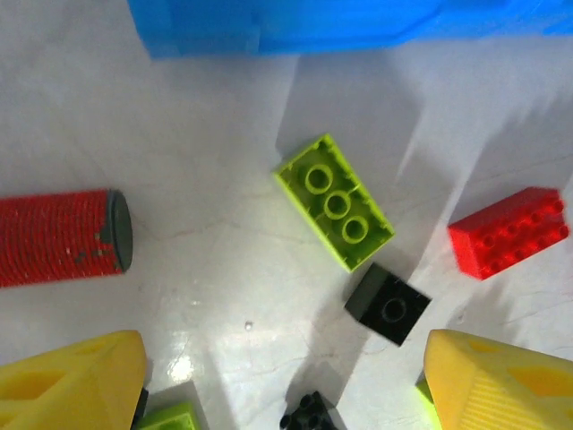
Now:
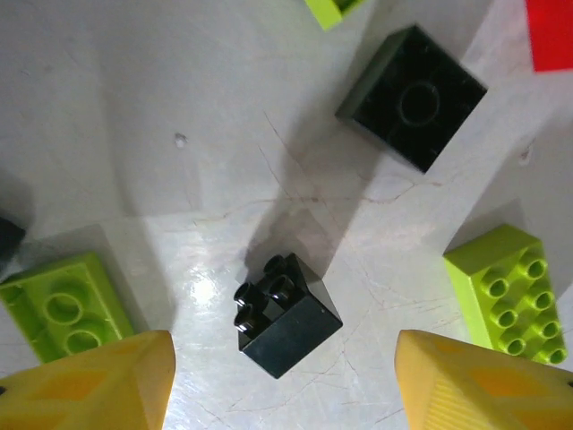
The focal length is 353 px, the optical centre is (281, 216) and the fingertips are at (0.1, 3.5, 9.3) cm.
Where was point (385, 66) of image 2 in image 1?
[376, 292]
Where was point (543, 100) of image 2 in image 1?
[467, 286]
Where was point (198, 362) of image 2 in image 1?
out of view
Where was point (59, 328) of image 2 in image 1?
out of view
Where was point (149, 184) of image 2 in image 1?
[227, 354]
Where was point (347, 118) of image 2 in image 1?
[354, 315]
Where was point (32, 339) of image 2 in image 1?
out of view
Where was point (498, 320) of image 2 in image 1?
out of view
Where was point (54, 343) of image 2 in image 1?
out of view
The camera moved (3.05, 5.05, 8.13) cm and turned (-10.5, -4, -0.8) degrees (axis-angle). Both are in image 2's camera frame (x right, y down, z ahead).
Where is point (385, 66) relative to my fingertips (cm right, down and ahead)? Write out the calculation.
Same point in image 1: (376, 292)
Lens distortion: small
With the camera's turn undone = (376, 292) rotated by (10.5, 4, 0.8) degrees = (400, 229)
Shift in y = 229 - 66 = 163 px
Pixels from centre = 229 - 216 = 13 px
Depth = (focal length × move down - pixels from centre × move ahead) / shift = (353 × 5.05 - 13 × 8.13) / 163 = (1782.65 - 105.69) / 163 = 1676.96 / 163 = 10.3 cm
Right of the camera = (x - centre x) × depth / focal length = (385 - 281) × 10.3 / 353 = 3.0 cm
Down from the camera = (y - centre y) × depth / focal length = (66 - 216) × 10.3 / 353 = -4.4 cm
Offset = (right, down, depth) - fingertips = (3.0, -4.4, 10.3) - (0.1, 3.5, 9.3) = (2.9, -7.9, 1.0) cm
Between the fingers? no
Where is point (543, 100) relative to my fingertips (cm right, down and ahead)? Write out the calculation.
Same point in image 1: (467, 286)
Lens distortion: small
With the camera's turn undone = (467, 286) rotated by (10.5, 4, 0.8) degrees = (495, 225)
Shift in y = 225 - 100 = 125 px
Pixels from centre = 225 - 216 = 9 px
Depth = (focal length × move down - pixels from centre × move ahead) / shift = (353 × 5.05 - 9 × 8.13) / 125 = (1782.65 - 73.17) / 125 = 1709.48 / 125 = 13.7 cm
Right of the camera = (x - centre x) × depth / focal length = (543 - 281) × 13.7 / 353 = 10.2 cm
Down from the camera = (y - centre y) × depth / focal length = (100 - 216) × 13.7 / 353 = -4.5 cm
Offset = (right, down, depth) - fingertips = (10.2, -4.5, 13.7) - (0.1, 3.5, 9.3) = (10.1, -8.0, 4.4) cm
Between the fingers? no
